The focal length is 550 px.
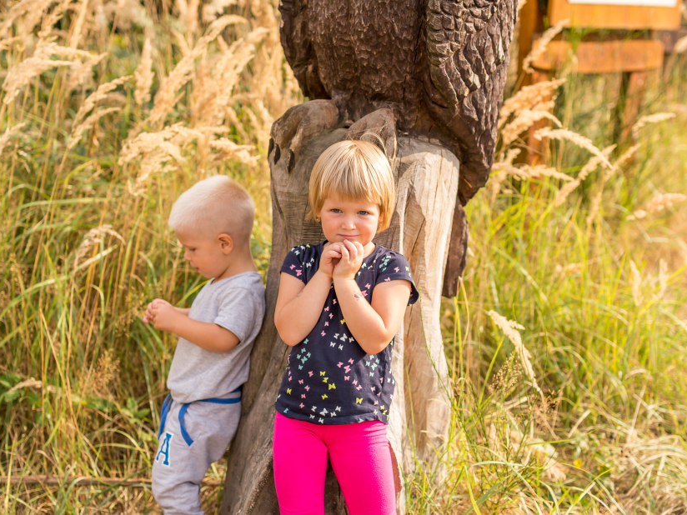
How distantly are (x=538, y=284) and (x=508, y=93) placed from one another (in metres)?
1.70

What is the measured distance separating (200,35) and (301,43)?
2.35 m

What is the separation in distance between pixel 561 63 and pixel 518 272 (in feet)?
5.07

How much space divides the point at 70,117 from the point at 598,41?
3674 mm

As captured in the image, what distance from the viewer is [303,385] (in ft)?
4.72

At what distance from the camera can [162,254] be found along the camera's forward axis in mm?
2600

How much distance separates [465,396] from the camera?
2102 mm

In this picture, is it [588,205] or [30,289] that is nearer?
[30,289]

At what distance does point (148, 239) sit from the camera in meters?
2.65

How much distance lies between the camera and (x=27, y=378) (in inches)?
90.6

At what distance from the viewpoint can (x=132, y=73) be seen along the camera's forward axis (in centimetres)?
374

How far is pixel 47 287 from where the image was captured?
236cm

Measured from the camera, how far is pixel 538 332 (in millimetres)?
2679

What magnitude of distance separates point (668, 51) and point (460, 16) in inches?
167

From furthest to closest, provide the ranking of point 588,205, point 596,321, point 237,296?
1. point 588,205
2. point 596,321
3. point 237,296

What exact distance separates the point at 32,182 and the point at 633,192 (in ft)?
12.3

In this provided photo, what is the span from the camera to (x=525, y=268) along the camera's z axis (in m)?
2.78

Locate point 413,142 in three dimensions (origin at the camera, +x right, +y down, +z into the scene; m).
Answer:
(0.22, -0.35, 1.69)

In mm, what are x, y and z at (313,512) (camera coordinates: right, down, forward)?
(-79, 685, 1465)

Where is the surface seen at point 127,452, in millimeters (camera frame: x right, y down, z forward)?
(-921, 832, 2333)

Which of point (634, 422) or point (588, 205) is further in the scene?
point (588, 205)

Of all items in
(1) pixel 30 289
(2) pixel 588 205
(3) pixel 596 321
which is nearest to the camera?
(1) pixel 30 289
